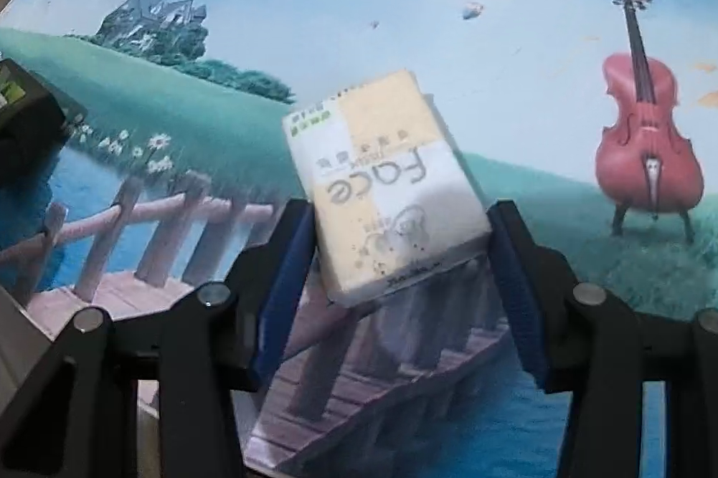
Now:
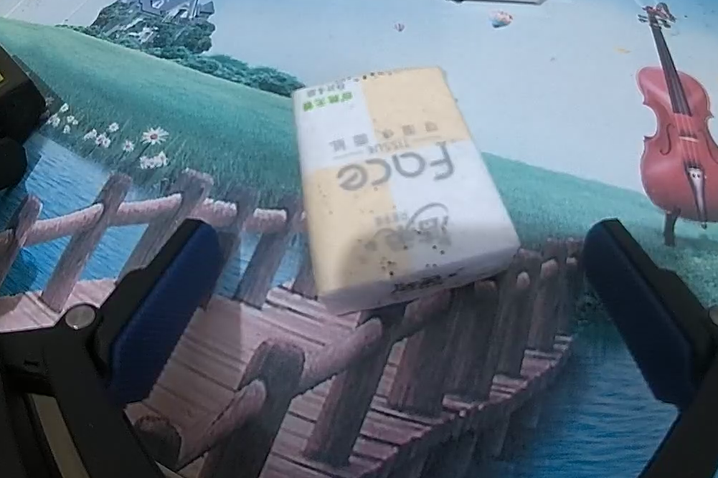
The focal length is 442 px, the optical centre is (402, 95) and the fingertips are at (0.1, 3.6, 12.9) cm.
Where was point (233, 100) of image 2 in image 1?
[225, 105]
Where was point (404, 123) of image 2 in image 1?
[379, 135]
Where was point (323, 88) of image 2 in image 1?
[305, 112]
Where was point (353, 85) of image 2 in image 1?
[331, 104]
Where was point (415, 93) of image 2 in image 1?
[387, 103]
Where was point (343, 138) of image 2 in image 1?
[327, 157]
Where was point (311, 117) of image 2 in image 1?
[298, 140]
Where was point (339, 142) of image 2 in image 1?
[324, 160]
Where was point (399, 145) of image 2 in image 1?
[376, 156]
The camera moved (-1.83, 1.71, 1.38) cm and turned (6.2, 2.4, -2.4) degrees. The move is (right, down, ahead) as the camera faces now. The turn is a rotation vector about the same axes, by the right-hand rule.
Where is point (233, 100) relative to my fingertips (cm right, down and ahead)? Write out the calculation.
Same point in image 1: (225, 105)
Lens distortion: small
Corrected for the turn = (225, 105) rotated by (-6.2, -2.4, 2.4) degrees = (200, 146)
Disparity in y = 146 - 100 = 46 px
Pixels from centre = 146 - 95 = 51 px
Depth = (focal length · move down - pixels from centre · move ahead) / disparity = (442 · 1.71 - 51 · 1.38) / 46 = (755.82 - 70.38) / 46 = 685.44 / 46 = 14.9 cm
Right of the camera ≈ -6.0 cm
Down from the camera ≈ 0.2 cm
Offset = (right, down, depth) - fingertips = (-6.0, 0.2, 14.9) - (0.1, 3.6, 12.9) = (-6.1, -3.4, 2.0) cm
Would the fingertips close on that exact spot? no
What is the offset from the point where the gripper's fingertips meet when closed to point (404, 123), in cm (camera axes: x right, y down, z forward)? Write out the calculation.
Same point in image 1: (379, 135)
Lens distortion: small
Corrected for the turn = (379, 135) rotated by (-6.2, -2.4, 2.4) degrees = (357, 183)
Disparity in y = 183 - 123 = 60 px
Pixels from centre = 183 - 95 = 88 px
Depth = (focal length · move down - pixels from centre · move ahead) / disparity = (442 · 1.71 - 88 · 1.38) / 60 = (755.82 - 121.44) / 60 = 634.38 / 60 = 10.6 cm
Right of the camera = (x - centre x) · depth / focal length = (404 - 402) · 10.6 / 442 = 0.0 cm
Down from the camera = (y - centre y) · depth / focal length = (123 - 95) · 10.6 / 442 = 0.7 cm
Offset = (right, down, depth) - fingertips = (0.0, 0.7, 10.6) - (0.1, 3.6, 12.9) = (-0.1, -2.9, -2.3) cm
Would the fingertips close on that exact spot? no
